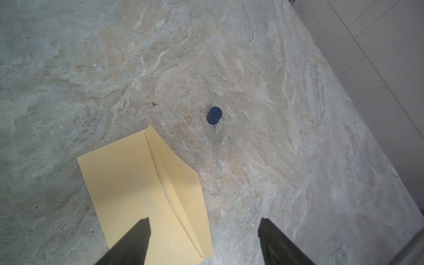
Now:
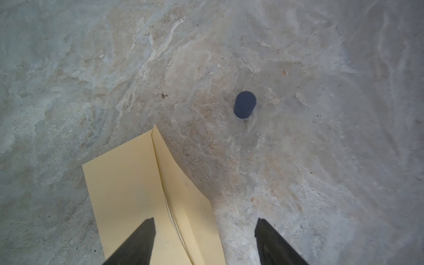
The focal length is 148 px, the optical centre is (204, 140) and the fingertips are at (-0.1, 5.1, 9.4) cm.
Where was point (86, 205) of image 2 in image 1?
[82, 193]
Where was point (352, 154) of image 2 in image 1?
[273, 148]
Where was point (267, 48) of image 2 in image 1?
[226, 81]
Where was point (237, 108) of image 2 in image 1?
[209, 117]
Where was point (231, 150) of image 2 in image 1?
[206, 145]
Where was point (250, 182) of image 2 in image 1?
[219, 167]
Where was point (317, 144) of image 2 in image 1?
[256, 142]
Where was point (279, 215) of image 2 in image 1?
[237, 186]
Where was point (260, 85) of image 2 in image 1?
[223, 104]
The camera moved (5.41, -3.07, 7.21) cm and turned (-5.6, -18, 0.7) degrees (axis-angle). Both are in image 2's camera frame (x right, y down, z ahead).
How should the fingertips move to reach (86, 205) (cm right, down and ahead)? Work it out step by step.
Same point in image 1: (82, 193)
Lens distortion: small
With the camera's turn undone = (82, 193) rotated by (5.6, 18, -0.7) degrees = (148, 171)
Parallax in x = 148 - 86 = 62 px
Pixels from centre = 148 - 204 = -56 px
Depth = (focal length * move right - pixels from centre * move ahead) / parallax = (148 * 5.41 - (-56) * 7.21) / 62 = (800.68 - (-403.76)) / 62 = 1204.44 / 62 = 19.4 cm
Right of the camera ≈ -15.5 cm
Down from the camera ≈ 7.9 cm
From the fingertips = (right, down, depth) - fingertips = (-15.5, 7.9, 19.4) - (-0.1, 5.1, 9.4) = (-15.4, 2.8, 10.0) cm
Between the fingers? no
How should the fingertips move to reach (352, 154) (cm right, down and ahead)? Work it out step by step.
Same point in image 1: (273, 148)
Lens distortion: small
With the camera's turn undone = (273, 148) rotated by (5.6, 18, -0.7) degrees = (342, 132)
Parallax in y = 132 - 154 = -22 px
Pixels from centre = 132 - 140 = -8 px
Depth = (focal length * move down - pixels from centre * move ahead) / parallax = (148 * (-3.07) - (-8) * 7.21) / (-22) = (-454.36 - (-57.68)) / (-22) = -396.68 / (-22) = 18.0 cm
Right of the camera ≈ 18.0 cm
Down from the camera ≈ 1.5 cm
From the fingertips = (right, down, depth) - fingertips = (18.0, 1.5, 18.0) - (-0.1, 5.1, 9.4) = (18.1, -3.6, 8.6) cm
Between the fingers? no
